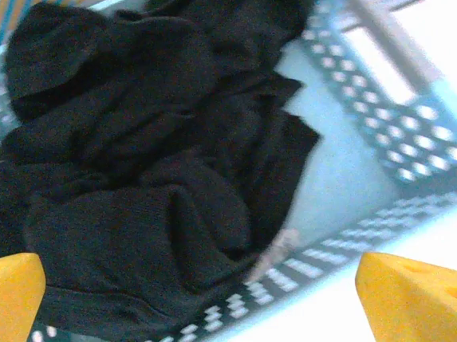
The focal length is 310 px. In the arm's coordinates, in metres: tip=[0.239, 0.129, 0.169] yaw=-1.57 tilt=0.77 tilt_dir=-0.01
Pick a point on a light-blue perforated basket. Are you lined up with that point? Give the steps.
Light-blue perforated basket: at (361, 159)
Where the gripper would land, going straight down: (198, 264)
Offset right in the picture ≈ 0.129 m
Offset up in the picture ≈ 0.074 m
Picture right, in the arm's axes = (cos(yaw), sin(yaw)) = (cos(-1.57), sin(-1.57)) = (0.001, -1.000)
Picture up, in the arm's axes = (-sin(yaw), cos(yaw)) = (1.000, 0.001)
Move = offset right · picture right + offset up · picture up = 0.129 · (0.001, -1.000) + 0.074 · (1.000, 0.001) = (0.074, -0.129) m
New position = tip + move = (0.239, 0.129) + (0.074, -0.129) = (0.313, 0.000) m
Length of the move = √(0.074² + (-0.129)²) = 0.149 m
Lined up (within 0.02 m)? 0.149 ≥ 0.02, so no
